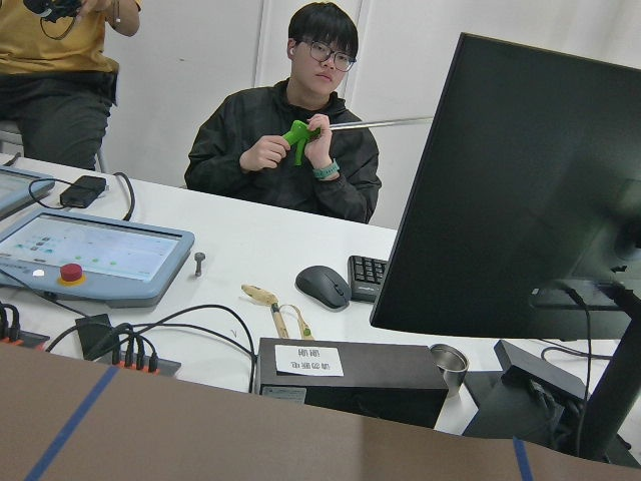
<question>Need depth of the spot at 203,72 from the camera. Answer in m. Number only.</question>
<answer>2.19</answer>
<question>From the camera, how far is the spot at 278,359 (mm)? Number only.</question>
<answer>555</answer>
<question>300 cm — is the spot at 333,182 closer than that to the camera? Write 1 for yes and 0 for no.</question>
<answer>1</answer>
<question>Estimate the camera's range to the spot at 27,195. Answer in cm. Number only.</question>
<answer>90</answer>
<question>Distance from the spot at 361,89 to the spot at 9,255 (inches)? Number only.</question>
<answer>69</answer>
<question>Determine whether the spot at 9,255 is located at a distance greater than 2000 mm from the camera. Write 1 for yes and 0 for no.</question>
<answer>0</answer>
